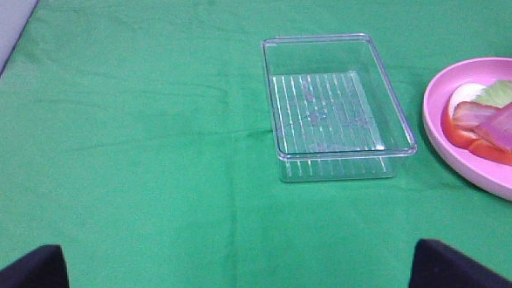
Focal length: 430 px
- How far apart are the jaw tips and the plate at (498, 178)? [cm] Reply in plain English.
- I estimate 41.3 centimeters.
